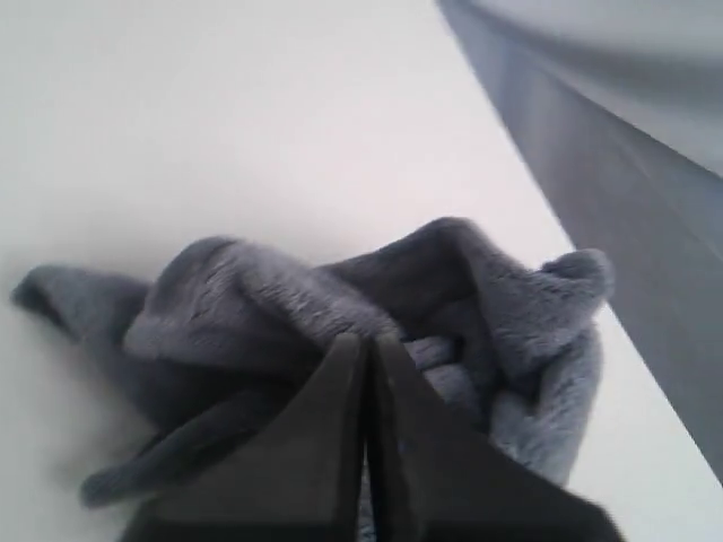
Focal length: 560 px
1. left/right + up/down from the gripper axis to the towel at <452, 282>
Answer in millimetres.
Right 42 millimeters, down 31 millimeters.
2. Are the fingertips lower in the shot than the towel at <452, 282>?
Yes.
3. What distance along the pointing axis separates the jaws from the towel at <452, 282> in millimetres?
133 millimeters.
